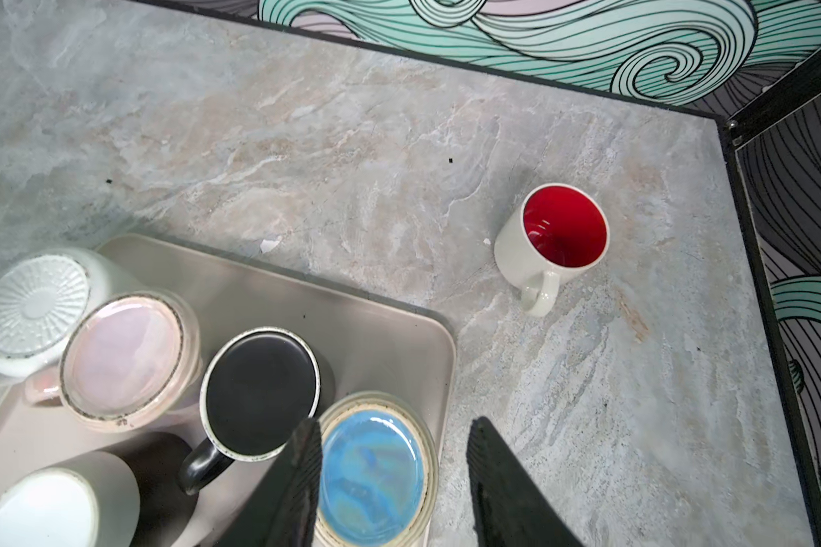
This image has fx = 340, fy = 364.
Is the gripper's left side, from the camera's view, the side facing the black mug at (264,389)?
yes
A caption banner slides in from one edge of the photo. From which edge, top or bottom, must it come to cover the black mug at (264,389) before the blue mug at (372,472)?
top
